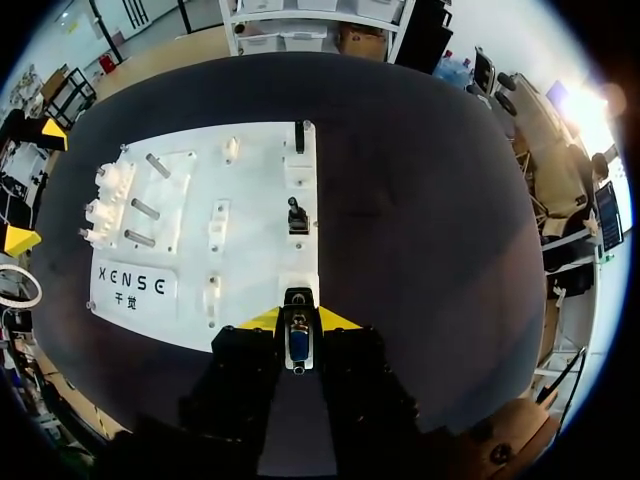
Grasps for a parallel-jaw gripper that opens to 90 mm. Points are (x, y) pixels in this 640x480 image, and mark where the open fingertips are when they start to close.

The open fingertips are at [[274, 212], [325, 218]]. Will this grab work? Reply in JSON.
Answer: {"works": true}

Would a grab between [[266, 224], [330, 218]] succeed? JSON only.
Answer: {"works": true}

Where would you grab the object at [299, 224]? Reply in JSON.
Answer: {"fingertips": [[276, 223], [321, 222]]}

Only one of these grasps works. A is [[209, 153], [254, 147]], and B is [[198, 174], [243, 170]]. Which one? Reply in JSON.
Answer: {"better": "A", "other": "misses"}

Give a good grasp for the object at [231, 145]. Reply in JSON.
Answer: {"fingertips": [[217, 151], [246, 149]]}

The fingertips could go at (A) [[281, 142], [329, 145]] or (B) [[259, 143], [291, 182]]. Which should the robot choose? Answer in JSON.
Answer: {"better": "A", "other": "misses"}

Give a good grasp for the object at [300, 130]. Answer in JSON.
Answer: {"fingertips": [[287, 129], [320, 166]]}

